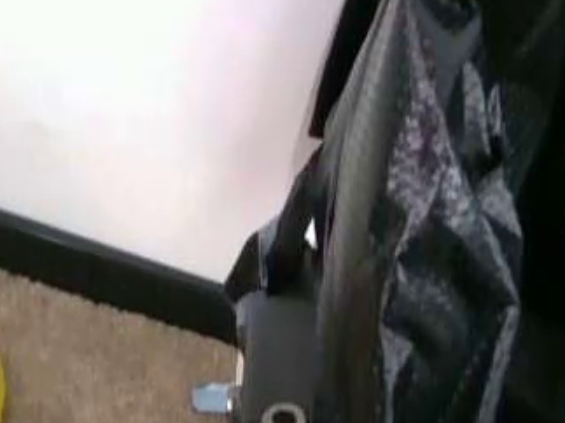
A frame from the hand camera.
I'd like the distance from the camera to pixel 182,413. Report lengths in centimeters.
about 49.0 centimeters

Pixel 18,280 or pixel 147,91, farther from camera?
pixel 18,280

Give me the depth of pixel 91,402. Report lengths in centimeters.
about 46.2 centimeters

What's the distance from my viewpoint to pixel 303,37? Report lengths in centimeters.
about 41.4 centimeters

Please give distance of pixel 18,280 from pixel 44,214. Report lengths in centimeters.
about 5.9 centimeters

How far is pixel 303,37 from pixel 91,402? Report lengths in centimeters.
about 27.8 centimeters

